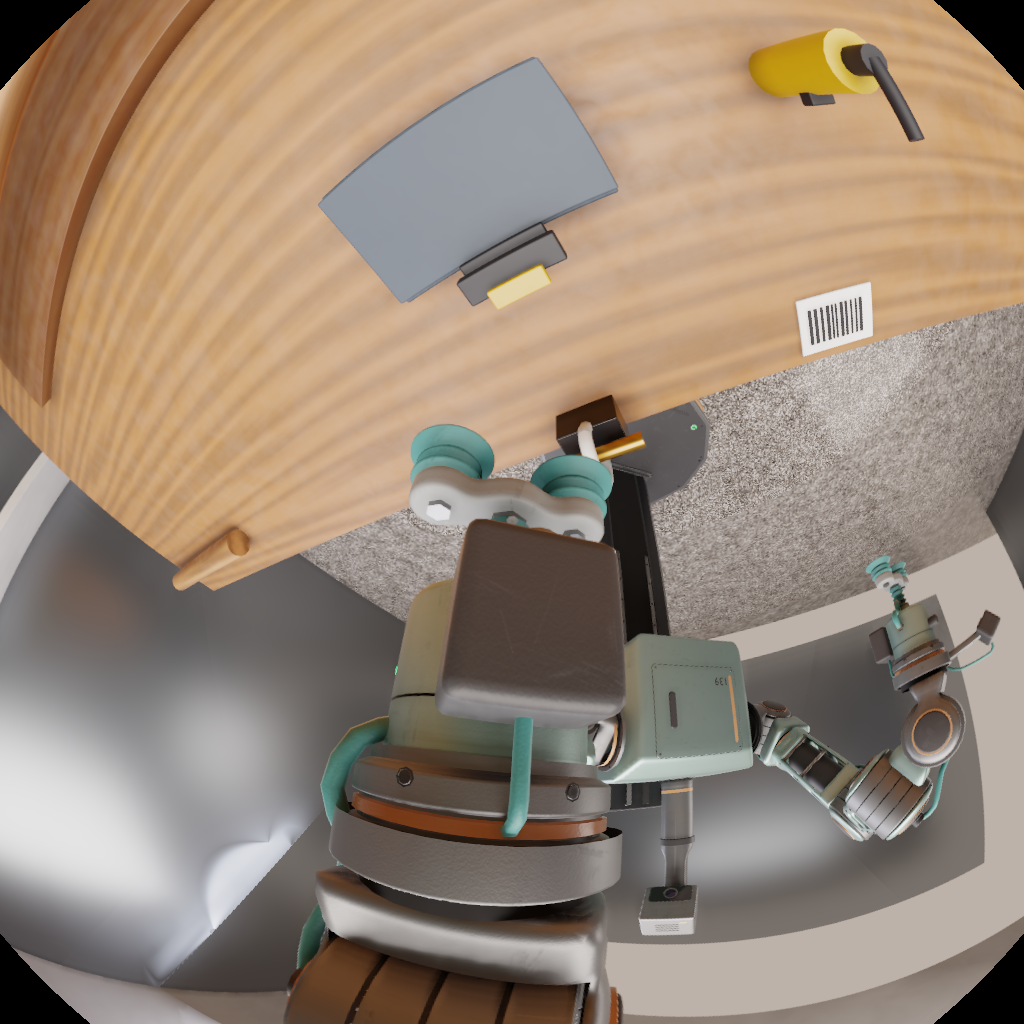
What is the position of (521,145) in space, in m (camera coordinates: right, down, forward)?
(0.007, -0.279, 0.213)

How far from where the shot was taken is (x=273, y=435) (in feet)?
1.838

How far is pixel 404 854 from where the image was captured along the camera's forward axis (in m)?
0.049

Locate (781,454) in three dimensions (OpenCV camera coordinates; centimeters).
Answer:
(117.6, -25.1, 145.8)

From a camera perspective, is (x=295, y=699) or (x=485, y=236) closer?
(x=485, y=236)

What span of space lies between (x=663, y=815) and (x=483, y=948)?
743 mm

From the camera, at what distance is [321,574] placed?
249.7 cm

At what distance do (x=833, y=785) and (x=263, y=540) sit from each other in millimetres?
1233

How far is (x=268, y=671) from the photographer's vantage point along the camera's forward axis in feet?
6.286

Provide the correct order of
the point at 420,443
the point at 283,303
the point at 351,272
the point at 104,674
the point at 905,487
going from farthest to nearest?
the point at 905,487, the point at 104,674, the point at 283,303, the point at 351,272, the point at 420,443

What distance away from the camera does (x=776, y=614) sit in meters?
2.647

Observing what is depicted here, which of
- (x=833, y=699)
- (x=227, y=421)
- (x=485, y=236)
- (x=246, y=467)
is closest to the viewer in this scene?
(x=485, y=236)

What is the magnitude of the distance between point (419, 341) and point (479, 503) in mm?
376

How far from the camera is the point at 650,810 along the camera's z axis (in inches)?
119.25

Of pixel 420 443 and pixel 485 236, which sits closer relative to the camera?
pixel 420 443

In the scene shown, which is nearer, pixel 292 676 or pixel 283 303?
pixel 283 303

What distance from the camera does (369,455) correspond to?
1.923 feet

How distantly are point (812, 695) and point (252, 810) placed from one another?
4.589 metres

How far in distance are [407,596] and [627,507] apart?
196.0 centimetres

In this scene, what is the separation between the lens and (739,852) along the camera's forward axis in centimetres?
229.4

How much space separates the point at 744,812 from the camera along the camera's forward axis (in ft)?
8.312

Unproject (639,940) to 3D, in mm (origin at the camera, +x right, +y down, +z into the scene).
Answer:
(1228, 4129, 2094)

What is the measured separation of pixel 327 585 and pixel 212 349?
7.752ft
